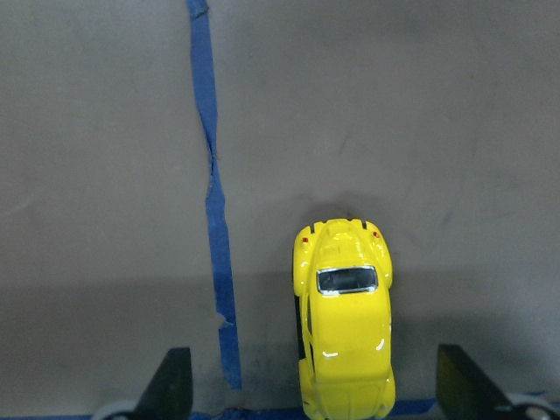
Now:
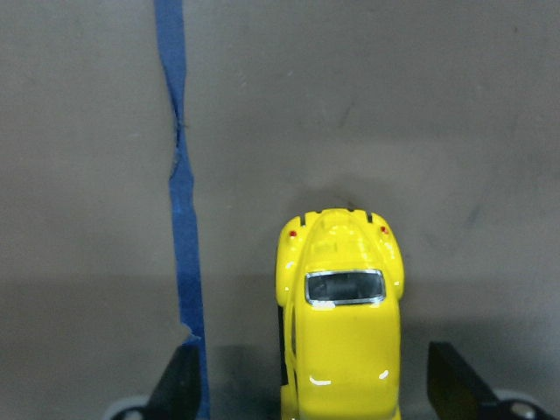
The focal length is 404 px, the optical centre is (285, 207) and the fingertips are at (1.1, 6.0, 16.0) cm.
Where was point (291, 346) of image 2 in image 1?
[307, 326]
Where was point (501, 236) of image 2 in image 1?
[469, 235]
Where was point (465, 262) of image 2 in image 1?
[441, 256]
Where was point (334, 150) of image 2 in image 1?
[335, 172]
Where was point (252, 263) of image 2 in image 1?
[273, 264]
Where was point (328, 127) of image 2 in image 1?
[329, 155]
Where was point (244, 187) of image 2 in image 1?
[265, 204]
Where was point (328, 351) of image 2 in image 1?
[336, 329]
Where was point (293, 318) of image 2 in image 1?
[308, 304]
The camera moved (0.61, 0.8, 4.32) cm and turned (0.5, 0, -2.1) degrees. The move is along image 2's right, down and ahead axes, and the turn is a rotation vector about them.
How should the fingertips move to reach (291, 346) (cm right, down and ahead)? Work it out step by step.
In image 1: (307, 326)
Lens distortion: small
Without the rotation = (307, 326) rotated by (-0.5, 0, 2.1) degrees = (303, 331)
Shift in y = 331 - 346 = -15 px
Pixels from centre = 331 - 207 = 124 px
Depth = (focal length × move down - pixels from centre × move ahead) / shift = (404 × 0.8 - 124 × 4.32) / (-15) = (323.2 - 535.68) / (-15) = -212.48 / (-15) = 14.2 cm
Right of the camera = (x - centre x) × depth / focal length = (291 - 285) × 14.2 / 404 = 0.2 cm
Down from the camera = (y - centre y) × depth / focal length = (346 - 207) × 14.2 / 404 = 4.9 cm
Offset = (right, down, depth) - fingertips = (0.2, 4.9, 14.2) - (1.1, 6.0, 16.0) = (-0.9, -1.1, -1.8) cm
Between the fingers? maybe
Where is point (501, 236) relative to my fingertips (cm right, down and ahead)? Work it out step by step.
In image 1: (469, 235)
Lens distortion: small
Without the rotation = (469, 235) rotated by (-0.5, 0, 2.1) degrees = (468, 245)
Shift in x = 468 - 501 = -33 px
Pixels from centre = 468 - 285 = 183 px
Depth = (focal length × move right - pixels from centre × move ahead) / shift = (404 × 0.61 - 183 × 4.32) / (-33) = (246.44 - 790.56) / (-33) = -544.12 / (-33) = 16.5 cm
Right of the camera = (x - centre x) × depth / focal length = (501 - 285) × 16.5 / 404 = 8.8 cm
Down from the camera = (y - centre y) × depth / focal length = (236 - 207) × 16.5 / 404 = 1.2 cm
Offset = (right, down, depth) - fingertips = (8.8, 1.2, 16.5) - (1.1, 6.0, 16.0) = (7.7, -4.8, 0.5) cm
Between the fingers? no
